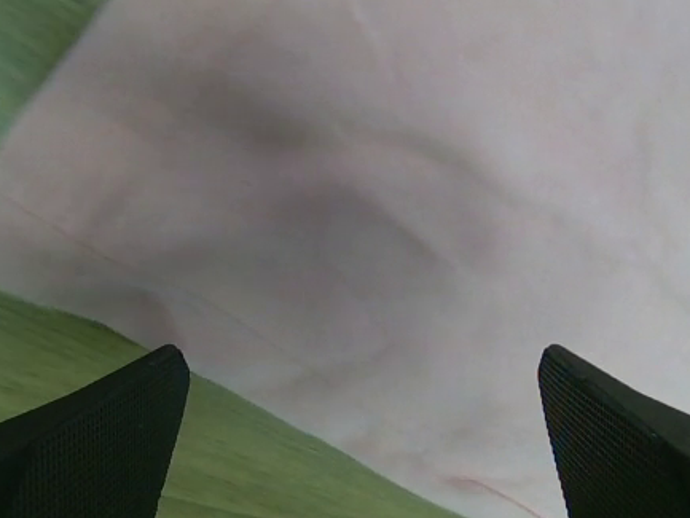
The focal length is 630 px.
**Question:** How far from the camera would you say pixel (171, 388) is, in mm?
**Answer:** 142 millimetres.

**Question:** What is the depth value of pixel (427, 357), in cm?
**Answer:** 17.9 centimetres.

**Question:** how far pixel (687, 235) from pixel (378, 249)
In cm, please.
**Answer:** 9.5 centimetres.

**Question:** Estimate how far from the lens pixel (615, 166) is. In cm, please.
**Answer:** 16.6 centimetres.

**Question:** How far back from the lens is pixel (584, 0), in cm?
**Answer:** 14.7 centimetres.

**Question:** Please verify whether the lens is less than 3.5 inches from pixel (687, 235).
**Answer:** No.

